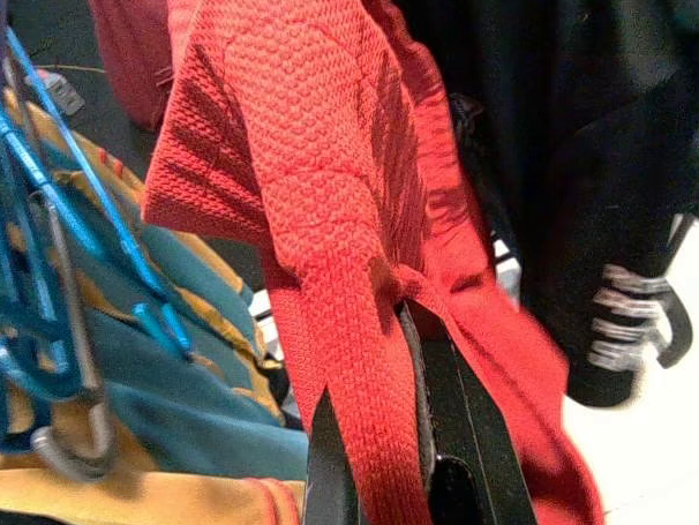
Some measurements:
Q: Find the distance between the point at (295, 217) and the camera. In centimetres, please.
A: Around 6.5cm
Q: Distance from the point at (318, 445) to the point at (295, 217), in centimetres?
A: Around 3.3cm
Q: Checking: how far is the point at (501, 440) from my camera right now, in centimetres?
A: Around 6.8cm
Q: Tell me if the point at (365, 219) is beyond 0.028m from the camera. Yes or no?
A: Yes
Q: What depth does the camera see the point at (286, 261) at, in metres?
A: Around 0.064m
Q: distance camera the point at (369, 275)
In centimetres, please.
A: Around 6.5cm
